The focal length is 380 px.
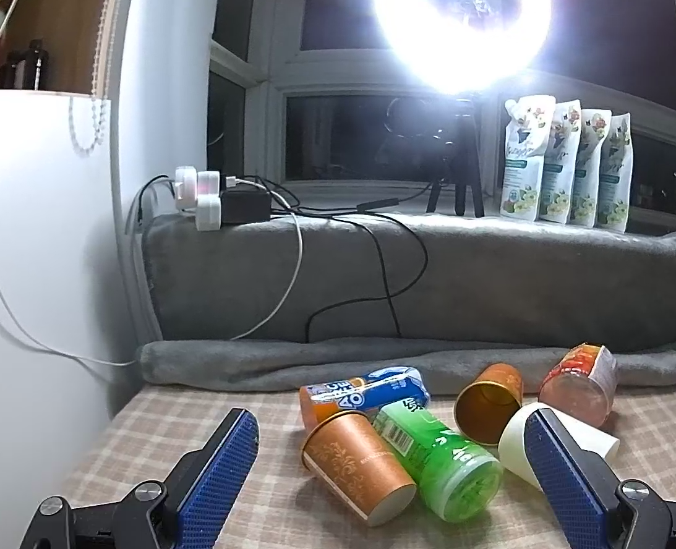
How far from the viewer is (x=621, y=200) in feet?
1.79

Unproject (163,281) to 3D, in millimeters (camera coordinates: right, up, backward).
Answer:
(-246, -5, -495)

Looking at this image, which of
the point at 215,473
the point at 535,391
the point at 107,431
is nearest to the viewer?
the point at 215,473

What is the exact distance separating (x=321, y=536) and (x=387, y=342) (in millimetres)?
262

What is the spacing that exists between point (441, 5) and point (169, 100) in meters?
0.47

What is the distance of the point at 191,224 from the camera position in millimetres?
475

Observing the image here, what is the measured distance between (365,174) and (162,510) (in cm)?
124.4

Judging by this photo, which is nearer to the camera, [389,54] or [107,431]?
[107,431]

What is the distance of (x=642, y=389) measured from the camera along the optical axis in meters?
0.39

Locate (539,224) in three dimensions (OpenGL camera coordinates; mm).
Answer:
(264, 71, -453)

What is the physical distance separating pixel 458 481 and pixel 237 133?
1.12 meters

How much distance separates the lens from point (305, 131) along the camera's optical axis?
1213mm

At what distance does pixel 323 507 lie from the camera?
0.28 m

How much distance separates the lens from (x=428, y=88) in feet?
3.57

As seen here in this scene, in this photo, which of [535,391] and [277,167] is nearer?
[535,391]

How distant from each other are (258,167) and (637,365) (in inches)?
44.03

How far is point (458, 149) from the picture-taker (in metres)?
0.49

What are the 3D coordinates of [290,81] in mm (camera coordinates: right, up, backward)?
(-169, 622, -1111)

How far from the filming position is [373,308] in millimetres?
472

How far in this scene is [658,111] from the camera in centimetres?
96.2

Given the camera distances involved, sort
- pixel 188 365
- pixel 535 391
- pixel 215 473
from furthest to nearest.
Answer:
pixel 188 365, pixel 535 391, pixel 215 473

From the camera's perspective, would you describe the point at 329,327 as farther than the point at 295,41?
No

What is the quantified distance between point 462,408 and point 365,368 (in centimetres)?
12.9
